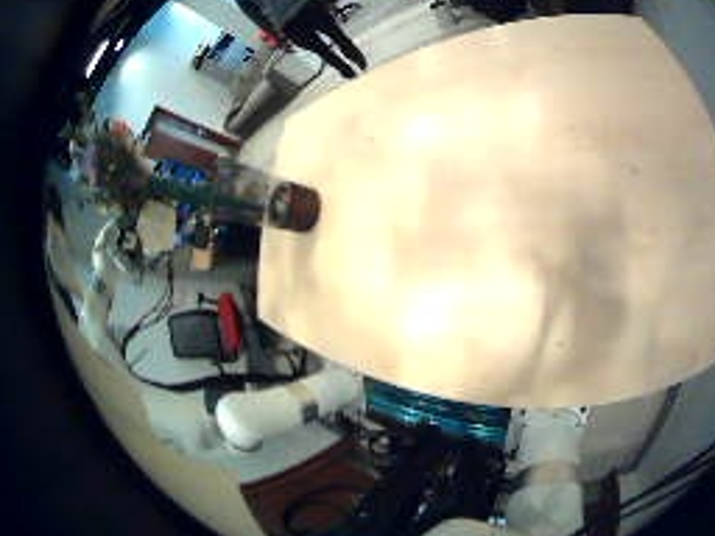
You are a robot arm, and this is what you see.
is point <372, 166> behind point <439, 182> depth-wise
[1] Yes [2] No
[1] Yes
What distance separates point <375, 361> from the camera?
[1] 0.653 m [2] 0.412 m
[2] 0.412 m
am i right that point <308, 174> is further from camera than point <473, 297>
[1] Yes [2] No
[1] Yes
